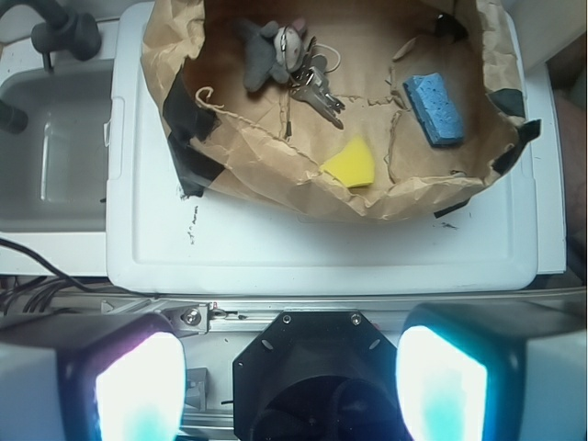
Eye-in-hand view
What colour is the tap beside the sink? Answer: Dark grey or black
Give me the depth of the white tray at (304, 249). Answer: I'd estimate 28 cm.
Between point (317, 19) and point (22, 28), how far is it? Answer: Roughly 34 cm.
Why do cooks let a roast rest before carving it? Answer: Resting lets the meat hold on to more of its juices when it is cut.
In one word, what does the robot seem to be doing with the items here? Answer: Sorting
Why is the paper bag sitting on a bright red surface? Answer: The surface under the paper bag is actually white, not red.
